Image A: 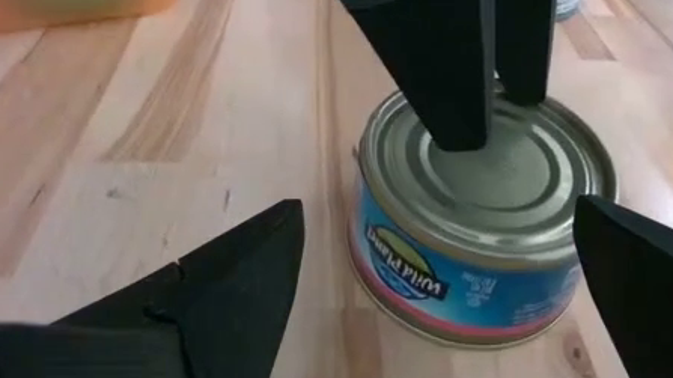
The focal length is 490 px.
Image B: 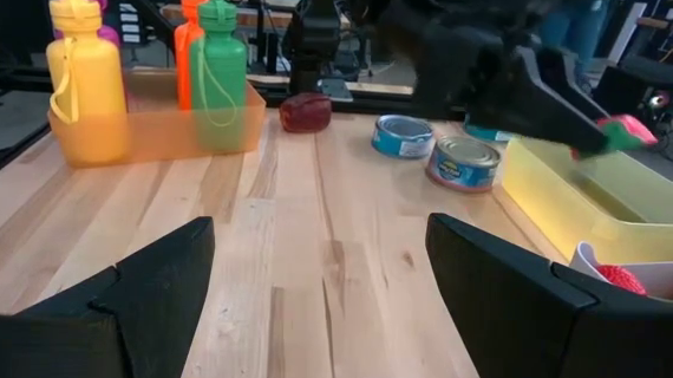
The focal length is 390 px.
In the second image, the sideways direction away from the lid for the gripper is right.
